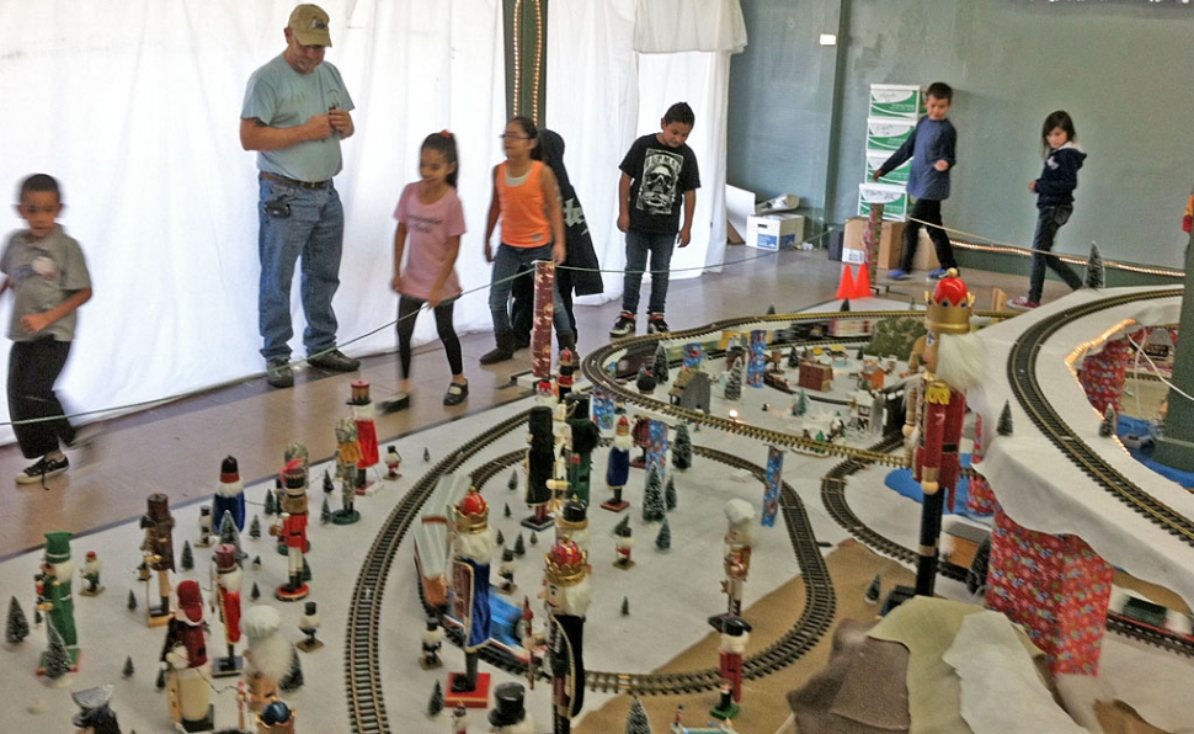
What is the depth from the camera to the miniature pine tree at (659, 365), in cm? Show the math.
Edges: (659, 342), (662, 383)
Actual size parallel to the image plane ≈ 25.7 cm
Size in the image = √((662 − 659)² + (383 − 342)²) = 41 px
Focal length ≈ 1140 px
Depth = focal length × actual size / size in the image = 1140 × 25.7 / 41 = 714.6 cm
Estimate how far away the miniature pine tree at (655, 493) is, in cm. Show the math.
Edges: (655, 464), (653, 522)
Actual size parallel to the image plane ≈ 29.4 cm
Size in the image = √((655 − 653)² + (522 − 464)²) = 58 px
Depth = focal length × actual size / size in the image = 1140 × 29.4 / 58 = 577.9 cm
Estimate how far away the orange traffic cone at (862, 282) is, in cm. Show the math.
Edges: (860, 264), (865, 298)
Actual size parallel to the image plane ≈ 34.1 cm
Size in the image = √((865 − 860)² + (298 − 264)²) = 34 px
Depth = focal length × actual size / size in the image = 1140 × 34.1 / 34 = 1143.4 cm
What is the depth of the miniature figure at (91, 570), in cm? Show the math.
Edges: (92, 550), (91, 596)
Actual size parallel to the image plane ≈ 20.1 cm
Size in the image = √((92 − 91)² + (596 − 550)²) = 46 px
Depth = focal length × actual size / size in the image = 1140 × 20.1 / 46 = 498.1 cm
